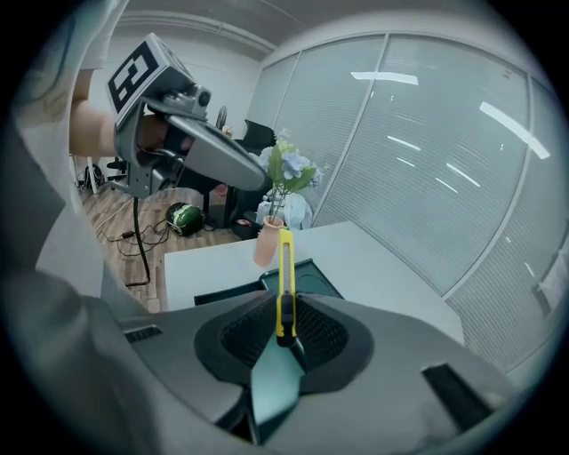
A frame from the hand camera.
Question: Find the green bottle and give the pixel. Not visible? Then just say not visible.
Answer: not visible

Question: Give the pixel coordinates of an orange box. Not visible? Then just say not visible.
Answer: not visible

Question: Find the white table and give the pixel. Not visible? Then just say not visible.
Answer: (382, 267)

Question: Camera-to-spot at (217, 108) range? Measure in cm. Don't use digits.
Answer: One hundred eighty-one centimetres

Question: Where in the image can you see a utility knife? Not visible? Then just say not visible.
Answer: (284, 271)

